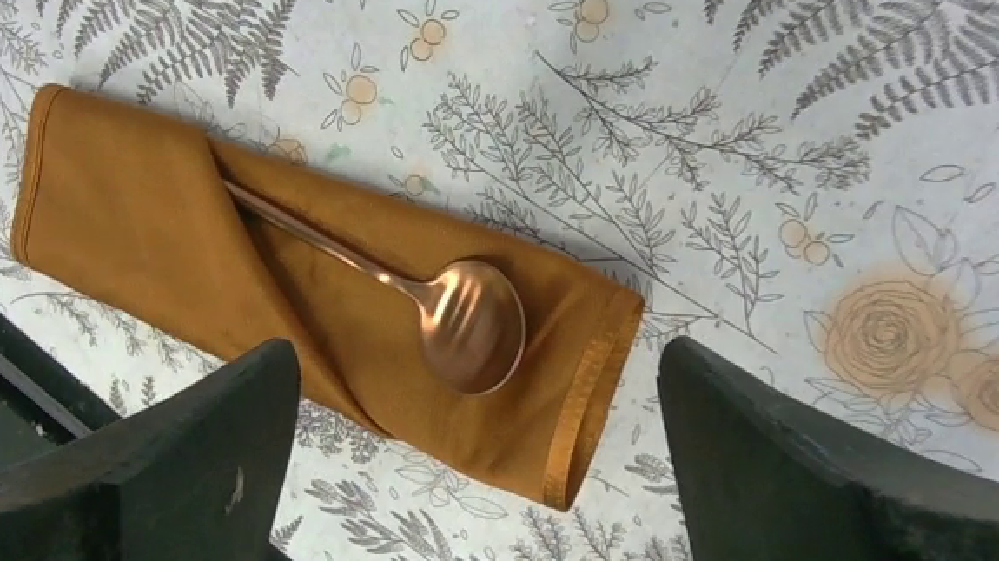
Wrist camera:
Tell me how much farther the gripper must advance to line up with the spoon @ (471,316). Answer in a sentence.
The along-axis distance from the fingertips to the spoon @ (471,316) works out to 7.9 centimetres.
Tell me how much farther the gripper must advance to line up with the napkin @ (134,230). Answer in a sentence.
The along-axis distance from the fingertips to the napkin @ (134,230) works out to 12.8 centimetres.
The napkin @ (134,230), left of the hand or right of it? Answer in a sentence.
To line up with the napkin @ (134,230), the gripper must shift left.
